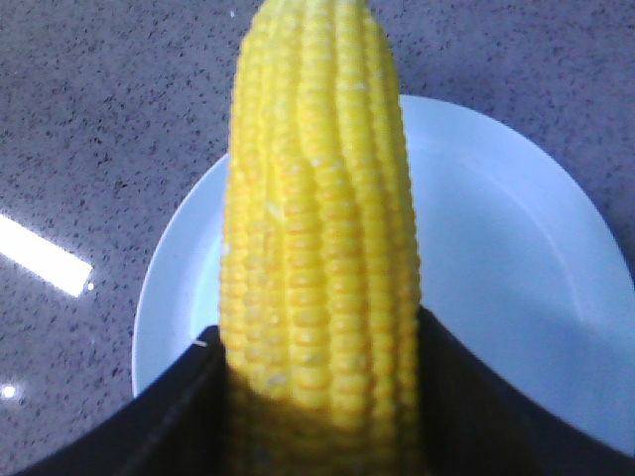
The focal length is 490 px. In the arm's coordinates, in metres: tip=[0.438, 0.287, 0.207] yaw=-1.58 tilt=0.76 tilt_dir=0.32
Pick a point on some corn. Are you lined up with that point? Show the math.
Corn: at (317, 228)
Going straight down, the gripper lands at: (326, 360)
Error right in the image ≈ 0.009 m
Error up in the image ≈ 0.021 m
Image right, in the arm's axes = (cos(yaw), sin(yaw)) = (cos(-1.58), sin(-1.58)) = (-0.009, -1.000)
Image up, in the arm's axes = (-sin(yaw), cos(yaw)) = (1.000, -0.009)
Move = error right × image right + error up × image up = 0.009 × (-0.009, -1.000) + 0.021 × (1.000, -0.009) = (0.021, -0.009) m
Goal = tip + move = (0.438, 0.287) + (0.021, -0.009) = (0.459, 0.278) m
Length of the move = √(0.021² + (-0.009)²) = 0.023 m
Lined up (within 0.02 m)? 0.023 ≥ 0.02, so no
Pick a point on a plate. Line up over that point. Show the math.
Plate: at (516, 269)
Going straight down, the gripper lands at: (326, 360)
Error right in the image ≈ 0.051 m
Error up in the image ≈ 0.037 m
Image right, in the arm's axes = (cos(yaw), sin(yaw)) = (cos(-1.58), sin(-1.58)) = (-0.009, -1.000)
Image up, in the arm's axes = (-sin(yaw), cos(yaw)) = (1.000, -0.009)
Move = error right × image right + error up × image up = 0.051 × (-0.009, -1.000) + 0.037 × (1.000, -0.009) = (0.037, -0.051) m
Goal = tip + move = (0.438, 0.287) + (0.037, -0.051) = (0.475, 0.236) m
Length of the move = √(0.037² + (-0.051)²) = 0.063 m
Lined up to begin with (within 0.02 m)? 0.063 ≥ 0.02, so no
